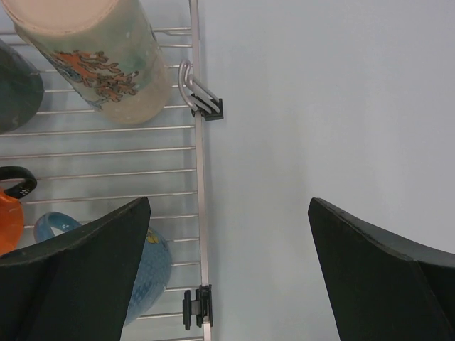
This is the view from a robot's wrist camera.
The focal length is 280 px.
Q1. If this photo were printed and then turned round through a full circle, which side would the blue mug located at (146, 273) be on, right or left?
A1. Left.

Q2. Which is nearer to bumping into the top border of the picture: the blue mug located at (146, 273) or the beige mug located at (92, 50)?
A2. The beige mug.

Q3. Measuring the blue mug located at (146, 273)'s sideways offset from the gripper along the camera's right-to-left axis, is it positive or negative?
A3. Positive.

Q4. If this photo were rotated a quarter turn anticlockwise, which part would the beige mug located at (92, 50) end up in, bottom or top?
A4. Bottom.

